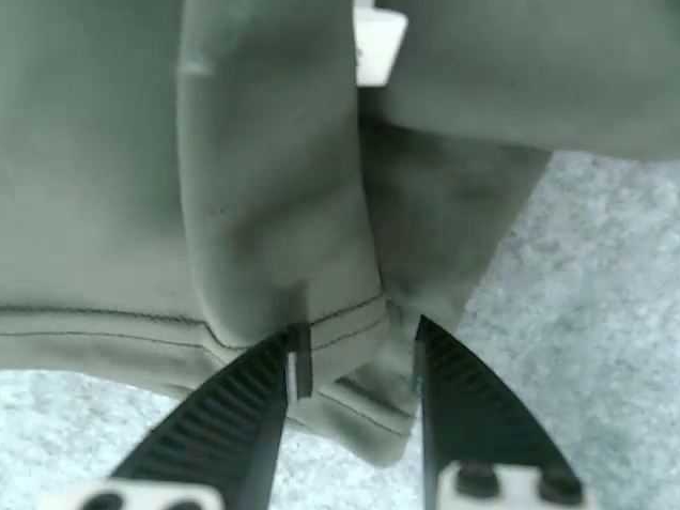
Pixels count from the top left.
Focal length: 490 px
Checking: how far is the spot at pixel column 400, row 473 from the spot at pixel column 21, row 427 in inches?
Answer: 5.1 inches
Checking: how far is the spot at pixel column 550, row 286 from the spot at pixel column 74, row 88 in inches?
Answer: 5.3 inches
Checking: how far is the spot at pixel column 465, row 161 from the spot at pixel column 652, row 386 in inches?
Answer: 4.1 inches
What's the range from the camera to the spot at pixel column 652, row 386 in inches?
Answer: 6.3 inches
I want to know how far the spot at pixel column 400, row 473 is from the camera. (in inches)
Answer: 6.9 inches
camera to the spot at pixel column 74, row 88 distance pls
(in inches)
Answer: 4.5 inches
how far away is the spot at pixel column 465, row 161 from the camera in this shot
(in inches)
Answer: 4.7 inches
